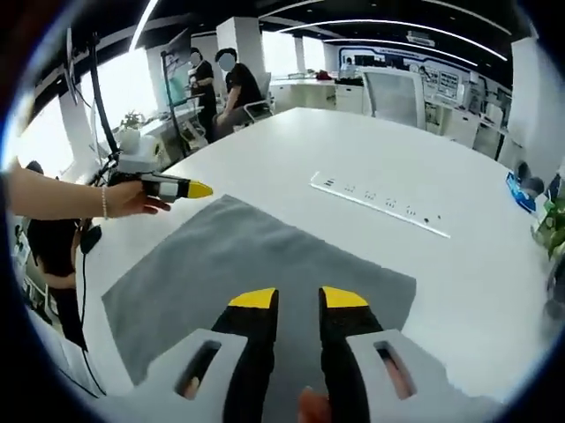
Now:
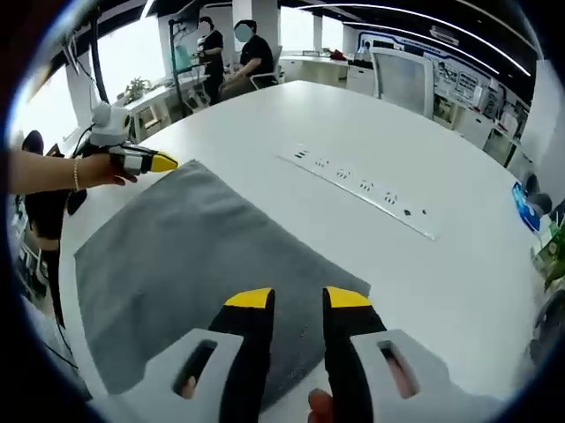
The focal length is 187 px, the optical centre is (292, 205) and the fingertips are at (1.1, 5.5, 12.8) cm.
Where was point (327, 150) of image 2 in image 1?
[346, 174]
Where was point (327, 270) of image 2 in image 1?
[378, 274]
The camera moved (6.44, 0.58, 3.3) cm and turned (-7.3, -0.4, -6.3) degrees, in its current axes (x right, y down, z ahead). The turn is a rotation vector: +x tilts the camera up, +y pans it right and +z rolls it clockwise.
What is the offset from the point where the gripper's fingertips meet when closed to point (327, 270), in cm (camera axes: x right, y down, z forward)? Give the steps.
Match in image 1: (378, 274)
Lens distortion: too large to triangulate
Depth by eye ≈ 17.8 cm
Right of the camera ≈ 3.5 cm
Down from the camera ≈ 6.5 cm
From the fingertips = (right, down, depth) - fingertips = (3.5, 6.5, 17.8) - (1.1, 5.5, 12.8) = (2.4, 1.0, 5.0) cm
Between the fingers? no
